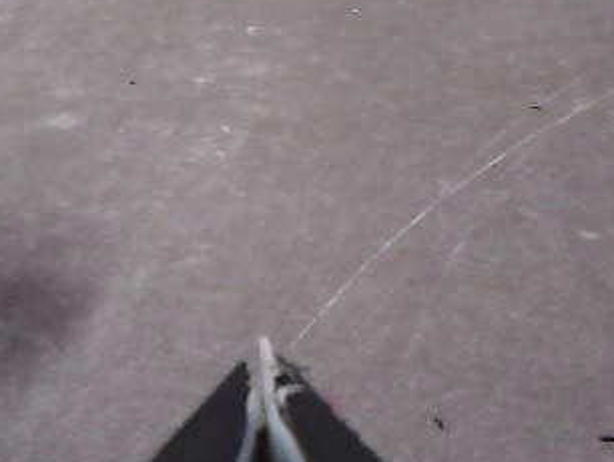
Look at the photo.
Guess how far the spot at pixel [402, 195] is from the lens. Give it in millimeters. About 413 mm.
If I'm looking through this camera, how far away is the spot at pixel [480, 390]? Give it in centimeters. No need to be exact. About 31 cm.
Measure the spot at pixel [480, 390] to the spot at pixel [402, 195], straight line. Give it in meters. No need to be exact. About 0.13 m.
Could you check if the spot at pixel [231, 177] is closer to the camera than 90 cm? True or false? True.
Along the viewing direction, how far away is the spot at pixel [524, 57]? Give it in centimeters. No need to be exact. About 55 cm.
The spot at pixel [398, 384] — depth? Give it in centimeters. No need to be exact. About 31 cm.
